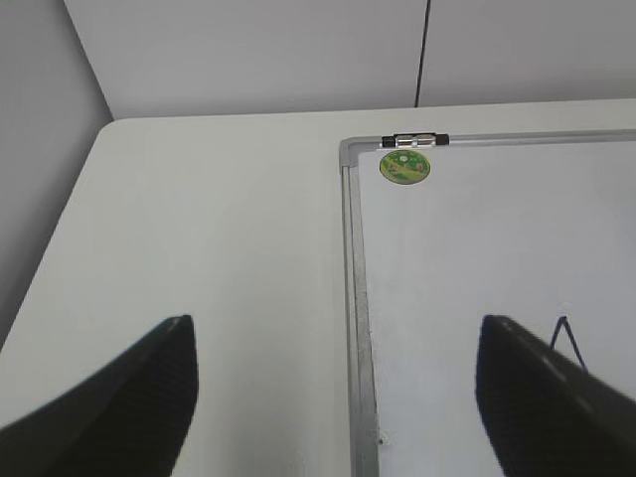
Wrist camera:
(1) Can you tell how far the spot at (181, 114) is from the camera? [mm]
Solution: 663 millimeters
(2) nearer the camera? the spot at (48, 173) or the spot at (575, 284)
Solution: the spot at (575, 284)
(3) Estimate depth: the spot at (9, 390). [mm]
Solution: 395 millimeters
(4) Estimate the distance that separates the spot at (48, 173) and the spot at (33, 54). [mm]
Solution: 126 millimeters
(5) Estimate how far the spot at (9, 390) lies from the spot at (181, 114) in the physical scene. [mm]
Solution: 392 millimeters
(6) Distance of the spot at (33, 54) from camera < 200 millimeters?
Solution: no
